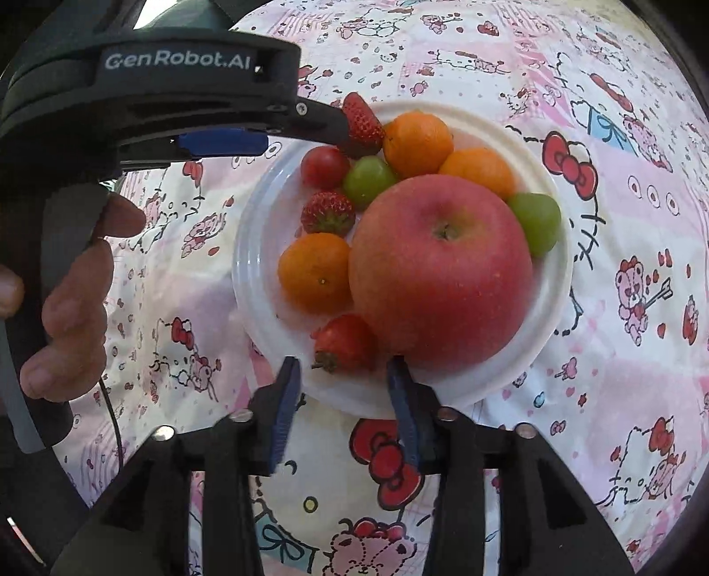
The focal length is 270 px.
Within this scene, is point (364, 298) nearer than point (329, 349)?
Yes

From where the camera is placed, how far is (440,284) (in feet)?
0.26

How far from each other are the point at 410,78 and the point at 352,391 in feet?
0.77

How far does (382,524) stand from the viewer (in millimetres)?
102

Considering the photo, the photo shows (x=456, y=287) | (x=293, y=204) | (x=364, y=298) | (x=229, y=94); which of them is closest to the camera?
(x=229, y=94)

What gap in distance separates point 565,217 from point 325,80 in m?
0.23

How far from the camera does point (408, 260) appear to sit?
8.3 centimetres

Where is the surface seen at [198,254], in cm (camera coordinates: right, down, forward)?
(-11.4, -3.1, 19.2)

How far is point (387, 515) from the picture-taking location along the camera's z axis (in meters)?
0.10

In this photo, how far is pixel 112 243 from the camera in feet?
0.82

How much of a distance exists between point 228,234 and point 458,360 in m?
0.17

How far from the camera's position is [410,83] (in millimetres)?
168

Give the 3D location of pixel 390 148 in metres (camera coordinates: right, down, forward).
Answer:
(0.028, -0.085, 0.142)

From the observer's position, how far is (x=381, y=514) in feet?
0.35

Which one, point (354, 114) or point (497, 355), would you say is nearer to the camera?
point (497, 355)

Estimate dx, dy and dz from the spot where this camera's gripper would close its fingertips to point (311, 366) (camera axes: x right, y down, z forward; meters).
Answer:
(-0.017, 0.000, 0.005)

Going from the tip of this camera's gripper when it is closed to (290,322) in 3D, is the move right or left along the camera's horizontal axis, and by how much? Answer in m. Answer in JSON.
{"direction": "left", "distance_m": 0.032}

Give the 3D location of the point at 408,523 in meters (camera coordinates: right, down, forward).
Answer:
(0.033, 0.117, 0.100)

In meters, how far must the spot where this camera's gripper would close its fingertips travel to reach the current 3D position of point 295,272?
0.05

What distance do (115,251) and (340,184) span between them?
0.26m

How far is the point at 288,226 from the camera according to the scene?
0.591 ft

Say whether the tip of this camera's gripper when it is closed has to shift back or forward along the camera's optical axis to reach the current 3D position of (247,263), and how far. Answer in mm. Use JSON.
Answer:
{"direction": "forward", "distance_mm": 34}

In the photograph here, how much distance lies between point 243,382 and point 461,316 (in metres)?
0.14

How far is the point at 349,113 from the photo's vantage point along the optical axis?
0.487ft

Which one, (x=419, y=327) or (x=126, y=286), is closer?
(x=419, y=327)

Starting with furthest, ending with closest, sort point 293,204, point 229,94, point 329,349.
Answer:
point 293,204, point 329,349, point 229,94

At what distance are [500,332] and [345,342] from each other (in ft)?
0.22
